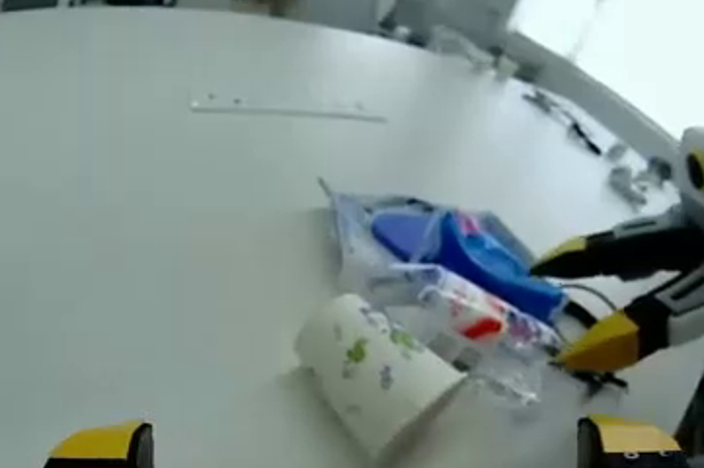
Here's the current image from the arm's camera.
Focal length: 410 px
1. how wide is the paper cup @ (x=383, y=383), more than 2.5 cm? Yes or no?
Yes.
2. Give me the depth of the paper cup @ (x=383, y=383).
7.6 in.
